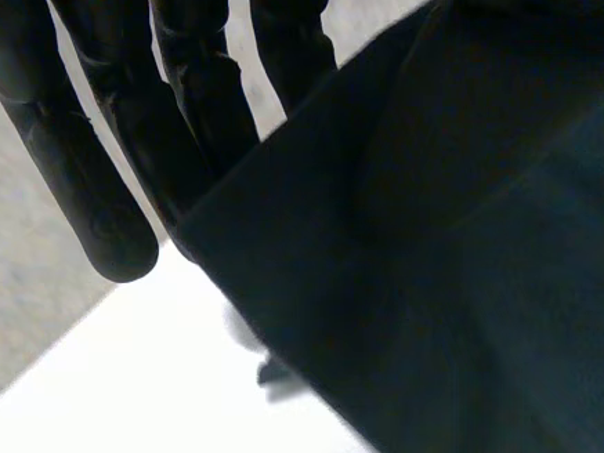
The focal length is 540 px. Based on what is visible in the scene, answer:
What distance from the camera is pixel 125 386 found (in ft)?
1.554

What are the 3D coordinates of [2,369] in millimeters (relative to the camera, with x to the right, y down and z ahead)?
(-383, 182, 656)

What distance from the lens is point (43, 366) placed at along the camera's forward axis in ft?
2.120

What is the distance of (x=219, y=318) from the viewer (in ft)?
1.555

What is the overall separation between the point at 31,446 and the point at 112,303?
22.2 cm

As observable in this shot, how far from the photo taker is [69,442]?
453 millimetres

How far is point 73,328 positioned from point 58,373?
103 mm

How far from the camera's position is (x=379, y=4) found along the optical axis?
3.044 feet

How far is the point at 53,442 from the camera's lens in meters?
0.471

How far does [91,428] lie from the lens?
44.9 cm

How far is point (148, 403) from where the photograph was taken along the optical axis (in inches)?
16.87

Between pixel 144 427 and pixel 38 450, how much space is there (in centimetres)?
15.4

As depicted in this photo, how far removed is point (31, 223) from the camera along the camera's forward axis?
664mm

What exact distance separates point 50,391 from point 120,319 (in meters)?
0.109

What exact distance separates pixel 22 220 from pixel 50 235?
38 millimetres

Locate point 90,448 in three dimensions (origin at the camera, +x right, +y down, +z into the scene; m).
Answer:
(-0.176, 0.185, 0.428)

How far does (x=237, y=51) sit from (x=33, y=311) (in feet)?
1.502

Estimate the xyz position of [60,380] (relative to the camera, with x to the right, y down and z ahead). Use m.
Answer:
(-0.269, 0.171, 0.575)
